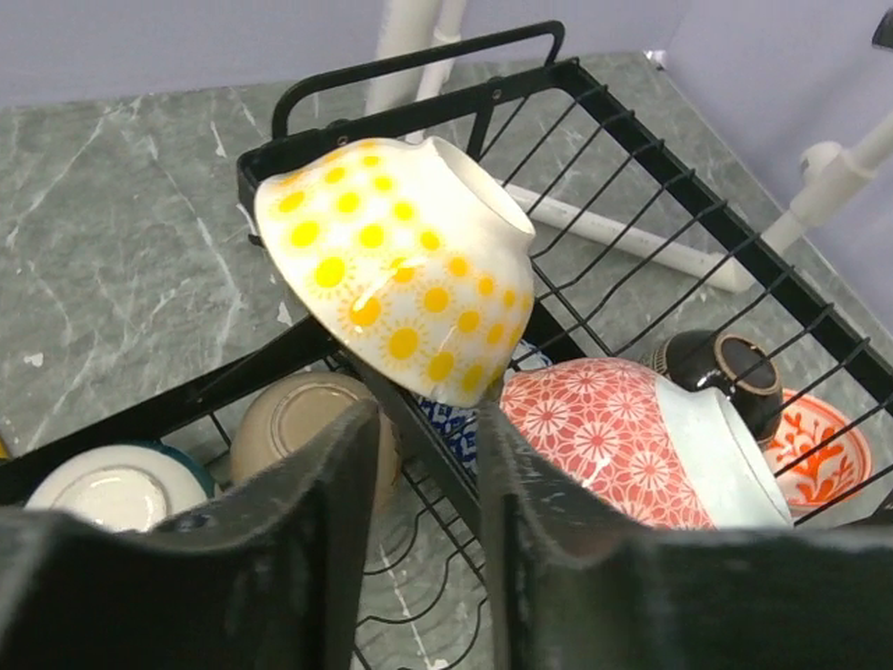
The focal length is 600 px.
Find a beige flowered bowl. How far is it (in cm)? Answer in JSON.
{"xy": [398, 233], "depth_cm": 19.0}
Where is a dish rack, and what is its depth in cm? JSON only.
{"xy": [489, 110], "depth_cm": 32.9}
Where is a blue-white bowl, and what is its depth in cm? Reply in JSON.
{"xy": [455, 422], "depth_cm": 21.6}
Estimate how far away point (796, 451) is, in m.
0.441
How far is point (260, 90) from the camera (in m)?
0.627
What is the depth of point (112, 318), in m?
0.459
